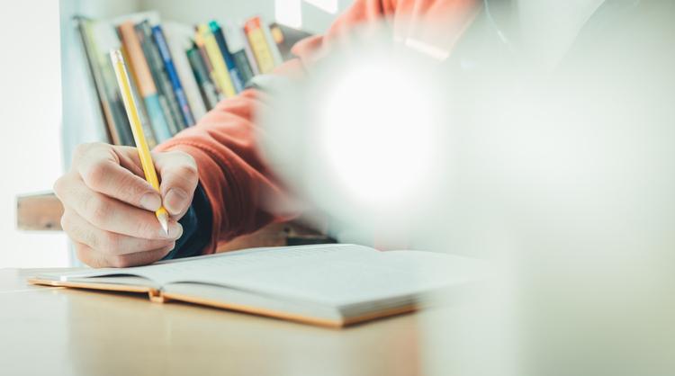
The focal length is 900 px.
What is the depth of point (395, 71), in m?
1.025
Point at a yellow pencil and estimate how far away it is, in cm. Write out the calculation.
Location: (137, 130)
Edges: (113, 49), (167, 233)
Apparent span = sqrt((167 - 113)**2 + (233 - 49)**2) = 192 px
Actual span ~ 14.0 cm
Depth = focal length * actual span / apparent span = 900 * 14.0 / 192 = 65.6 cm
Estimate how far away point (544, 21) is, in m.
0.858
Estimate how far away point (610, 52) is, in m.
0.737
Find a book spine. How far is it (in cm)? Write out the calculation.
Location: (97, 79)
Edges: (79, 17), (115, 144)
Apparent span = sqrt((115 - 79)**2 + (144 - 17)**2) = 132 px
Actual span ~ 19.1 cm
Depth = focal length * actual span / apparent span = 900 * 19.1 / 132 = 130.2 cm
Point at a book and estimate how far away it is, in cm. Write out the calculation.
Location: (292, 281)
Edges: (29, 281), (486, 273)
Apparent span = sqrt((486 - 29)**2 + (281 - 273)**2) = 457 px
Actual span ~ 27.2 cm
Depth = focal length * actual span / apparent span = 900 * 27.2 / 457 = 53.6 cm
